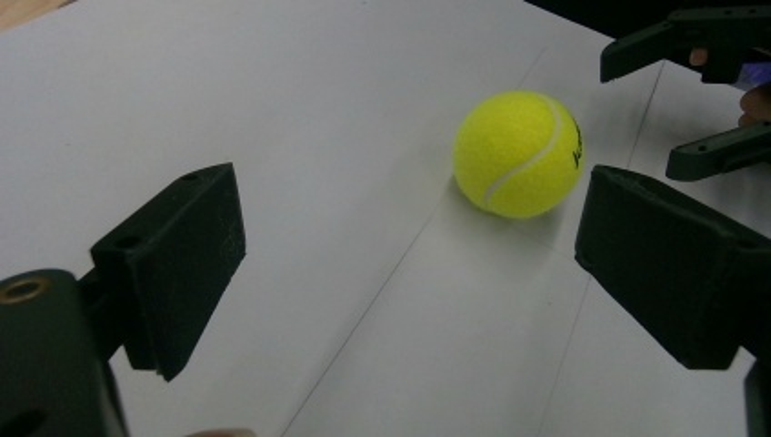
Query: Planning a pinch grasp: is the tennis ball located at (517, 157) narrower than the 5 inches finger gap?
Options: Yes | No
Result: Yes
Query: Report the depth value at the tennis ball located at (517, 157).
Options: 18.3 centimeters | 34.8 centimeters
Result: 18.3 centimeters
